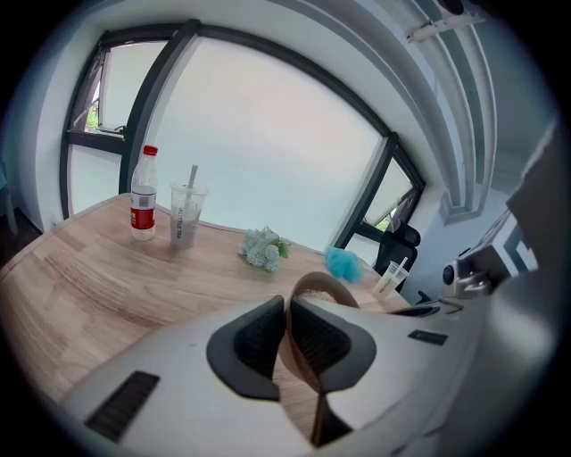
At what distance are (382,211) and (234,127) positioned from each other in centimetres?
177.3

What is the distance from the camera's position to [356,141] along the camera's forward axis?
0.85 meters

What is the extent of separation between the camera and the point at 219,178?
2.365 ft

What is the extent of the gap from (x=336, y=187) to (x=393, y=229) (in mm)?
612

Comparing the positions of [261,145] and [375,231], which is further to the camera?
[375,231]

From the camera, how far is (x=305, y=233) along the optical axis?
3.512ft

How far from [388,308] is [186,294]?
66.7 centimetres

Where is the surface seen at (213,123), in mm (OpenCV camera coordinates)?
(-388, -559, 584)

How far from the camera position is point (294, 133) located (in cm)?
72.9

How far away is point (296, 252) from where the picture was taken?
0.55 m

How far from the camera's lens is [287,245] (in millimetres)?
578

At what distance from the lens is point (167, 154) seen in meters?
0.57

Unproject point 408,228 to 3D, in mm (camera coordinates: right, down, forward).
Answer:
(1103, 34, 947)

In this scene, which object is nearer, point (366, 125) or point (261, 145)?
point (261, 145)

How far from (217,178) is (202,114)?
378 mm

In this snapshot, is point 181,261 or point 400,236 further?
point 400,236

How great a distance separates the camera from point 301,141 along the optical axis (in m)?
0.76
